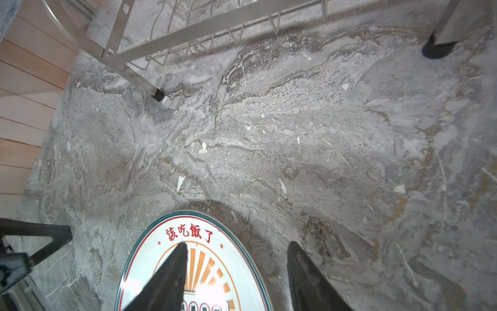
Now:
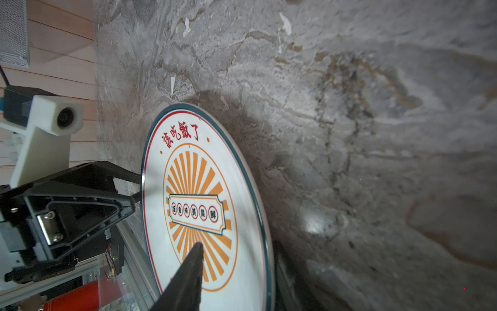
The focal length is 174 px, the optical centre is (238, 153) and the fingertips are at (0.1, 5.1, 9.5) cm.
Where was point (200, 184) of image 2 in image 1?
[204, 282]
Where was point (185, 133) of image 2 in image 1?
[195, 233]
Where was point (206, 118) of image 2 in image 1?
[225, 231]
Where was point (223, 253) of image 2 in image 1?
out of view
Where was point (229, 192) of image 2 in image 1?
[236, 293]
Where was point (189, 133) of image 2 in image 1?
[200, 234]
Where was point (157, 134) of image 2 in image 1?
[162, 227]
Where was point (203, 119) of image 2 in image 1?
[222, 231]
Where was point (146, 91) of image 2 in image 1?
[142, 174]
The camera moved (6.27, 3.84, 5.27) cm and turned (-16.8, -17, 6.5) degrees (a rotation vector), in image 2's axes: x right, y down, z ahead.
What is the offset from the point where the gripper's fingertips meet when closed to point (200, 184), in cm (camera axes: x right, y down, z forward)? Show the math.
In image 1: (204, 282)
Lens distortion: small
Without the rotation = (204, 282) rotated by (16.8, 17, -6.5) degrees = (268, 215)
Shift in x = 268 - 200 = 68 px
Pixels from centre = 268 - 238 = 30 px
Depth = (focal length * move right - pixels from centre * move ahead) / shift = (174 * 6.27 - 30 * 5.27) / 68 = (1090.98 - 158.1) / 68 = 932.88 / 68 = 13.7 cm
Right of the camera = (x - centre x) * depth / focal length = (200 - 238) * 13.7 / 174 = -3.0 cm
Down from the camera = (y - centre y) * depth / focal length = (184 - 153) * 13.7 / 174 = 2.4 cm
From the fingertips = (right, down, depth) - fingertips = (-3.0, 2.4, 13.7) - (0.1, 5.1, 9.5) = (-3.1, -2.7, 4.2) cm
Would closing now pinch that exact spot? no
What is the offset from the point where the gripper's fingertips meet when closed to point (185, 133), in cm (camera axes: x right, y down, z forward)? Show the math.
In image 1: (195, 233)
Lens distortion: small
Without the rotation = (195, 233) rotated by (16.8, 17, -6.5) degrees = (255, 177)
Shift in x = 255 - 185 = 70 px
Pixels from centre = 255 - 238 = 17 px
Depth = (focal length * move right - pixels from centre * move ahead) / shift = (174 * 6.27 - 17 * 5.27) / 70 = (1090.98 - 89.59) / 70 = 1001.39 / 70 = 14.3 cm
Right of the camera ≈ -4.4 cm
Down from the camera ≈ -1.5 cm
From the fingertips = (right, down, depth) - fingertips = (-4.4, -1.5, 14.3) - (0.1, 5.1, 9.5) = (-4.5, -6.6, 4.8) cm
Would closing now pinch that exact spot? no
